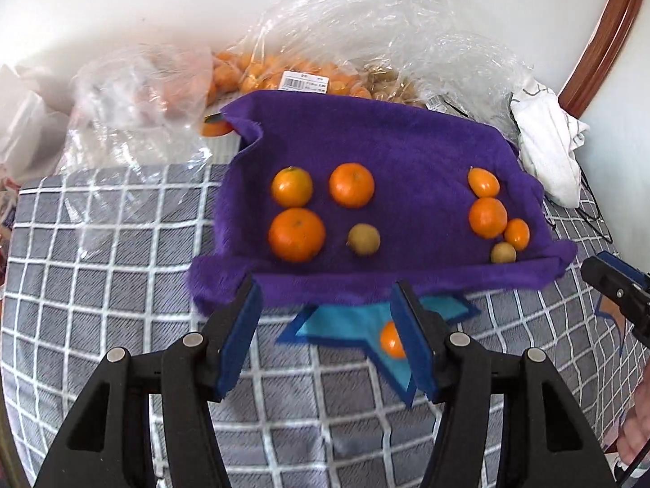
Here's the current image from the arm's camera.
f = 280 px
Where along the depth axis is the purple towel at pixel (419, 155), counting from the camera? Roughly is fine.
30 centimetres

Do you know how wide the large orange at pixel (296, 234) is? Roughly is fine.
4 centimetres

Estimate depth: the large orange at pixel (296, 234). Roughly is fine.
19 centimetres

